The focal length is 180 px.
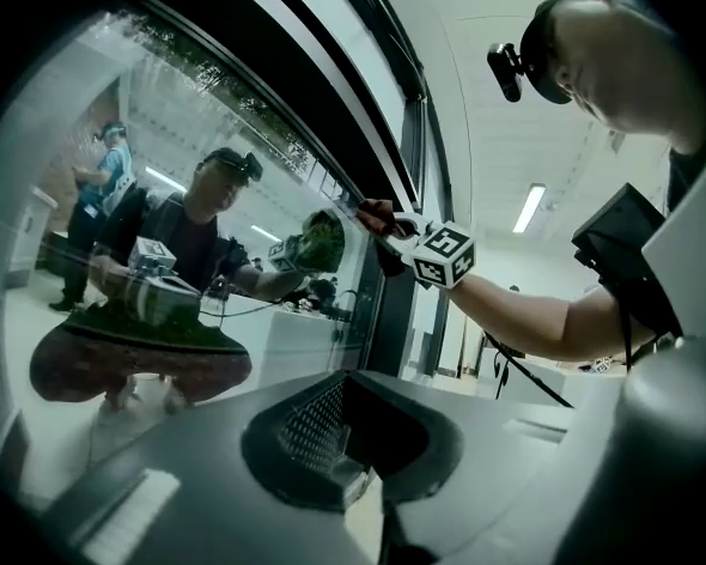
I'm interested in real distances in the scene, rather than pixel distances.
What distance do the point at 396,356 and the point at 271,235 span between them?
46.9cm

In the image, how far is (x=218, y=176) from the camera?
191mm

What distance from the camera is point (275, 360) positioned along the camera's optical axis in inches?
11.83

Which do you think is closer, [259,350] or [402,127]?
[259,350]

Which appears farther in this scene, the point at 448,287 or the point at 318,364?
the point at 318,364

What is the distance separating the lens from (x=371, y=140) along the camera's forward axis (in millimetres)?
276

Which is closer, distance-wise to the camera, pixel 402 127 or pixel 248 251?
pixel 248 251

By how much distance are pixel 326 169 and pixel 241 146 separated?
0.596ft

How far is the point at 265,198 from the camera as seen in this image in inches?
10.09

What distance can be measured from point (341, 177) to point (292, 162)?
0.12m

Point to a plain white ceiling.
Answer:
[479,77]

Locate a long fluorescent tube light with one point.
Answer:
(530, 207)

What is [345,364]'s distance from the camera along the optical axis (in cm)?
48.2

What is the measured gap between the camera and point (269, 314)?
0.29 meters

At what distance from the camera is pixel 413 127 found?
645 mm

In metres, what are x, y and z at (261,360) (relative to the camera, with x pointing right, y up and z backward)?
(-0.157, -0.135, -0.275)

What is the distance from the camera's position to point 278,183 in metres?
0.27

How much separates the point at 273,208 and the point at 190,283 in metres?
0.17

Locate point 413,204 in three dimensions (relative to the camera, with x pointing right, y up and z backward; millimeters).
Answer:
(192, 250, -537)
